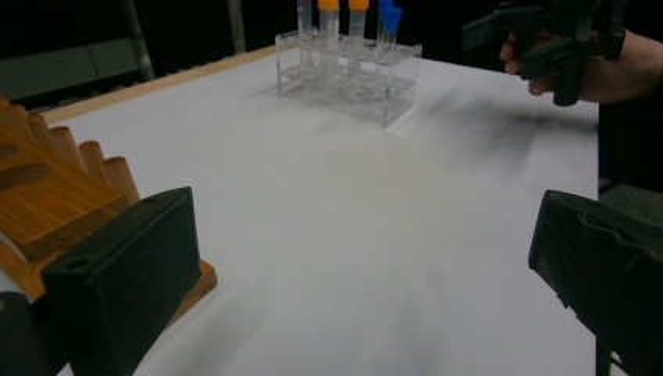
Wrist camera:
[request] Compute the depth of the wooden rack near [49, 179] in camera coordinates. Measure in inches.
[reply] 5.4in
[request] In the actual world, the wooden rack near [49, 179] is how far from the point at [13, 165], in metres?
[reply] 0.022m
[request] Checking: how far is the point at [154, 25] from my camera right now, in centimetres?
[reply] 209.0cm
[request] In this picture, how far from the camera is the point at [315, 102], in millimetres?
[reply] 432mm
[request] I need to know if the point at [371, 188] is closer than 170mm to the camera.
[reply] no
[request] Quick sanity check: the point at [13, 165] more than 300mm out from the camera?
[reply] no
